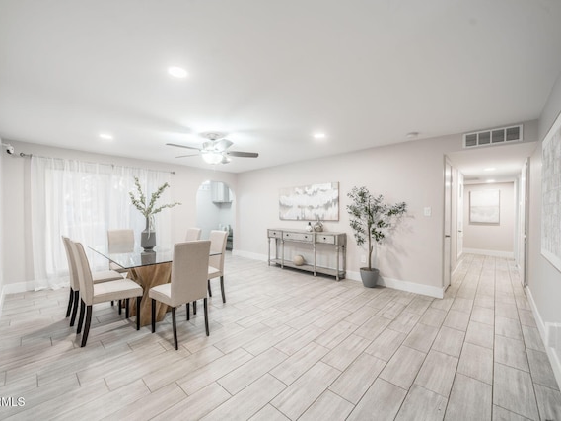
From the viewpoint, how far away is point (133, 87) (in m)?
2.22

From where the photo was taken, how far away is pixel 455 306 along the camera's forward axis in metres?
3.53

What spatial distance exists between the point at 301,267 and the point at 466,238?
18.7 ft

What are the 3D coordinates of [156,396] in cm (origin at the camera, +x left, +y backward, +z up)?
(87, -171, -130)

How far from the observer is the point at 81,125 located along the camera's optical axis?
3185mm

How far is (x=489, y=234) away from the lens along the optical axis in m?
7.39

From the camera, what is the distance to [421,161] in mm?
4020

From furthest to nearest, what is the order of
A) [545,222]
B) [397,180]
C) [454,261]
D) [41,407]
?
[454,261] > [397,180] > [545,222] > [41,407]

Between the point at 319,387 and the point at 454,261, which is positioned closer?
the point at 319,387

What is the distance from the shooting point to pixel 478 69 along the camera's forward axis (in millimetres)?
2033

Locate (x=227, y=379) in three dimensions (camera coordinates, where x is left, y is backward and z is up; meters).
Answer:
(0.41, -1.91, -1.30)

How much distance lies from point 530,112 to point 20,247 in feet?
23.8

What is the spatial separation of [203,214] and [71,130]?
17.5 feet

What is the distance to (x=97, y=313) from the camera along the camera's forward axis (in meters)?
3.09

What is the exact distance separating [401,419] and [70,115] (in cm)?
423

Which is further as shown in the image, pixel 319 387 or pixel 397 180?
pixel 397 180

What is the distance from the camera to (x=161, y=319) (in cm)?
291

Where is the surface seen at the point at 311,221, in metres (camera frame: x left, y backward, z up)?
(-0.65, -5.48, -0.24)

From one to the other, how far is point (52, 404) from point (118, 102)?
2574 mm

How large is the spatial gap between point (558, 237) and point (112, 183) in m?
5.99

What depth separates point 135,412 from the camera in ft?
5.15

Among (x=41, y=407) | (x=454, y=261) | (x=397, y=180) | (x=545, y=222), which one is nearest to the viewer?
(x=41, y=407)

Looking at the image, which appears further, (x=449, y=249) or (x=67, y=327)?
(x=449, y=249)
